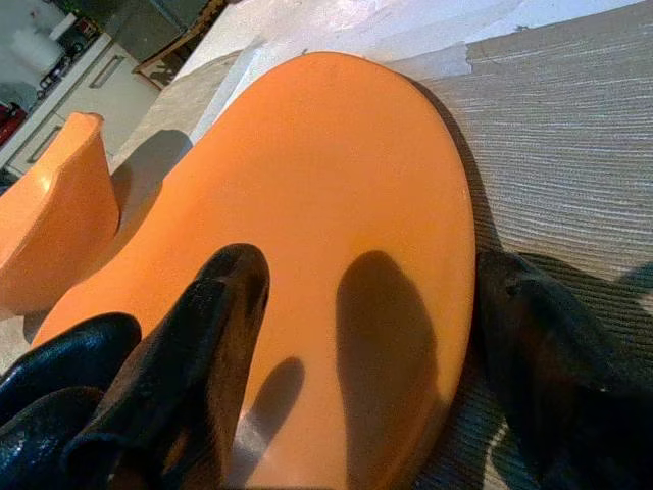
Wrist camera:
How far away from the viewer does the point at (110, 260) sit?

Roughly 24.4 cm.

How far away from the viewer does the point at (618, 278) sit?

Roughly 8.1 cm.

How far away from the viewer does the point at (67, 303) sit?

Roughly 24.7 cm.

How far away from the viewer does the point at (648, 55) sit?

Roughly 9.8 cm.

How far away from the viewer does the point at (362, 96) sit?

Roughly 15.6 cm.

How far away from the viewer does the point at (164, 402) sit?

Roughly 5.7 cm.

